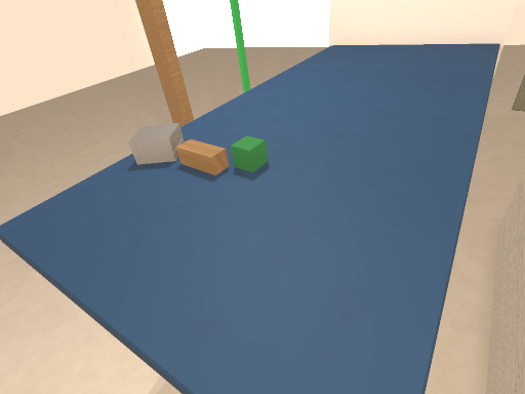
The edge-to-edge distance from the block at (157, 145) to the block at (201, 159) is 1.8 cm.
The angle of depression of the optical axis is 36 degrees.
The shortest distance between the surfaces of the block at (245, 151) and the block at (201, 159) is 1.1 cm.
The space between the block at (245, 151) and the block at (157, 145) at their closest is 12.3 cm.
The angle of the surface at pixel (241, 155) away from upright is 0 degrees.
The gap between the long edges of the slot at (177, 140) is 2.3 cm.
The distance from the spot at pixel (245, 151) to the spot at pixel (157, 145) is 17.8 cm.
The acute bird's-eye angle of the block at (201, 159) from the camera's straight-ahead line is 48 degrees.
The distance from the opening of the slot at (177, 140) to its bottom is 0.6 cm.
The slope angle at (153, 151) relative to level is 90 degrees.
